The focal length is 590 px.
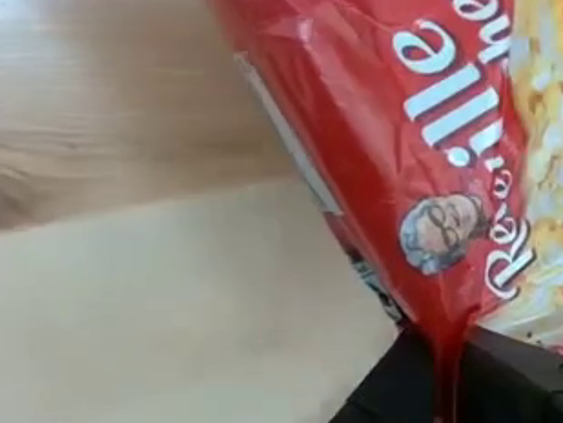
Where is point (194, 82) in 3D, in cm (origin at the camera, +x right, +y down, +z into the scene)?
(-1.8, -2.8, 13.7)

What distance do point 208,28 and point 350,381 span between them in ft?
0.322

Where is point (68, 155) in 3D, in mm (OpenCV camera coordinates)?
(-41, -11, 127)

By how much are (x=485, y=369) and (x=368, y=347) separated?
89mm

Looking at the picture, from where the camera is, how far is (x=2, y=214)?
0.123m

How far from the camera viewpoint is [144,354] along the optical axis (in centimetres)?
13.7

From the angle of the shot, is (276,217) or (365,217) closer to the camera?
(365,217)

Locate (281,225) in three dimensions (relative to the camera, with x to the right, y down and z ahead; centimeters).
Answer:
(0.1, 0.4, 14.9)

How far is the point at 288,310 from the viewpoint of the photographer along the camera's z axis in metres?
0.153

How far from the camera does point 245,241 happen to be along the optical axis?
14.6 centimetres

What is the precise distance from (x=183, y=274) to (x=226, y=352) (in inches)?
0.90

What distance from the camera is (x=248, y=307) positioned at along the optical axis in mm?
148

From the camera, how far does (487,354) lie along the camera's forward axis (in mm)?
80

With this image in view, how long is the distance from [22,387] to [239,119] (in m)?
0.073

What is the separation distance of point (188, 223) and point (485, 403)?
0.084 meters

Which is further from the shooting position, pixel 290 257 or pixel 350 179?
pixel 290 257

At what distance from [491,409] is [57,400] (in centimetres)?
9.5

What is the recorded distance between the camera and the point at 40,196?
0.126m

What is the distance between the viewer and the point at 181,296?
140 mm

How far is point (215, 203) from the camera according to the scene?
0.464 feet
